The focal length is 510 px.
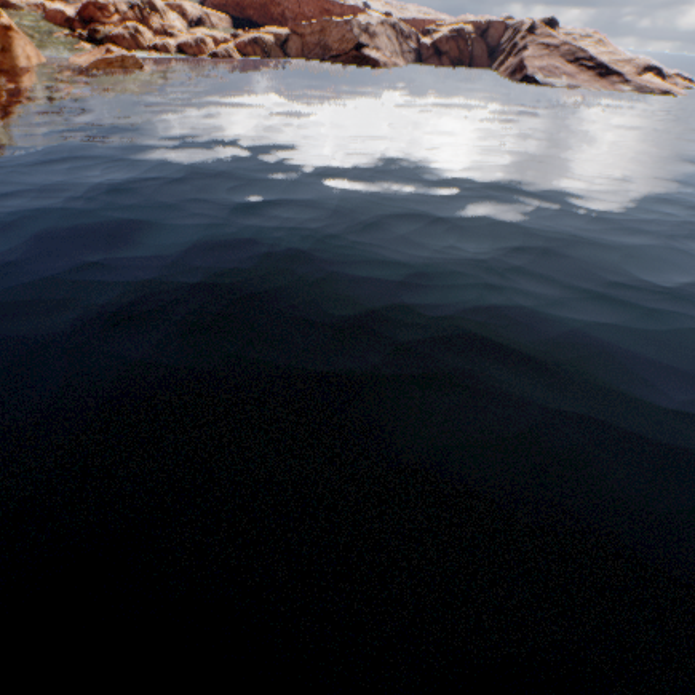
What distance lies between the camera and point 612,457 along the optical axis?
13.3 m

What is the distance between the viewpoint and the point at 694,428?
48.4 feet

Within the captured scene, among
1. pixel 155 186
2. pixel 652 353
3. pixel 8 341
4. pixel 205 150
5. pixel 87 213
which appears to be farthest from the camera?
pixel 205 150

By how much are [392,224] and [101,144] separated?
2193 cm

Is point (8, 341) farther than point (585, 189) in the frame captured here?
No

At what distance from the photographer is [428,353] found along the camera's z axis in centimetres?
1630

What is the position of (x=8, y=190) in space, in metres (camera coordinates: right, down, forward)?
(-17.14, -7.93, 24.23)

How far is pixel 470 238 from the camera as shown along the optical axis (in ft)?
83.1

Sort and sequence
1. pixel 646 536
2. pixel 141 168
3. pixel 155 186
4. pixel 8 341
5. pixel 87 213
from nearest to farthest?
1. pixel 646 536
2. pixel 8 341
3. pixel 87 213
4. pixel 155 186
5. pixel 141 168

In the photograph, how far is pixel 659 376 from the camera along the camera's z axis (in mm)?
16831

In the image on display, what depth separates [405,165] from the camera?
36.3m

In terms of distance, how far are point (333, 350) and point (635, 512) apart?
8.53m

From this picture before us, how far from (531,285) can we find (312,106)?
4188 centimetres

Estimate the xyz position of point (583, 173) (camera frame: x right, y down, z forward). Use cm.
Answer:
(1716, -1283, 3933)

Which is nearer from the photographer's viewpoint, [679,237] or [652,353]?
[652,353]

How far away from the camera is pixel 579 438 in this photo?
1380cm

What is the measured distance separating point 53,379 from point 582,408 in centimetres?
1448

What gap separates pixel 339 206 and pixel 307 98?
127 feet

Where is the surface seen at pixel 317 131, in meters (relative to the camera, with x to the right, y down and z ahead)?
(-2.73, -18.48, 43.54)

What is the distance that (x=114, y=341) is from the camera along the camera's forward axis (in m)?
14.8

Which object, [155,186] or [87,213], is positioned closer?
[87,213]

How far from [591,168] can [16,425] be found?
139 ft

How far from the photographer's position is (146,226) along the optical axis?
22.4 m
